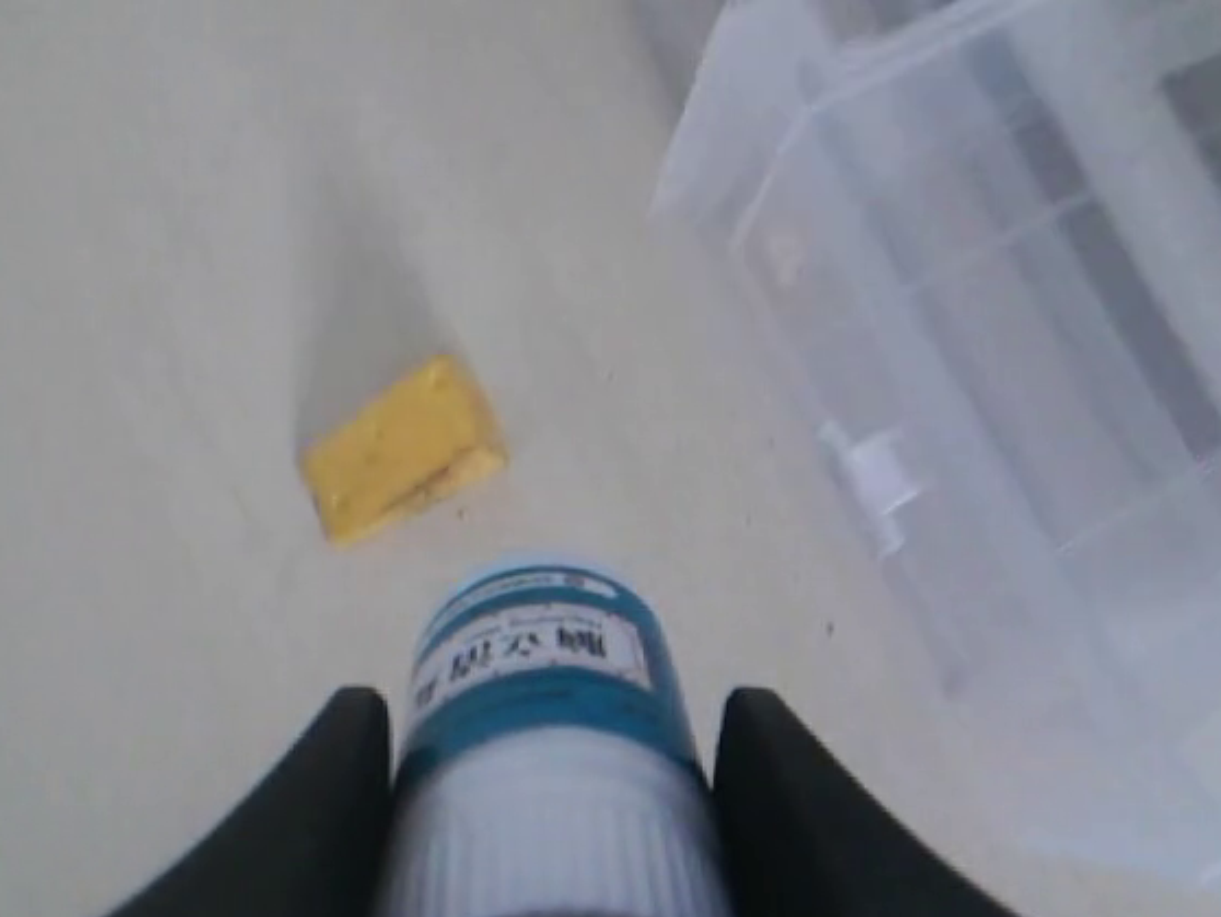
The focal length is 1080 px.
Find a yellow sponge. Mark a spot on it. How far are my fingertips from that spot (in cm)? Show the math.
Where the fingertips would meet: pixel (558, 766), depth: about 12.0 cm
Yellow sponge: pixel (427, 438), depth: about 36.0 cm
Forward = object depth - fingertip depth = 36.0 - 12.0 = 24.0 cm
Right of the fingertips: about -4.5 cm
Down from the fingertips: about -4.6 cm
Distance = sqrt(forward^2 + right^2 + down^2) = sqrt(24.0^2 + (-4.5)^2 + (-4.6)^2) = 24.8 cm
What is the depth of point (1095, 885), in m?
0.389
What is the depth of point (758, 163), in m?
0.220
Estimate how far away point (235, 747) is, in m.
0.360
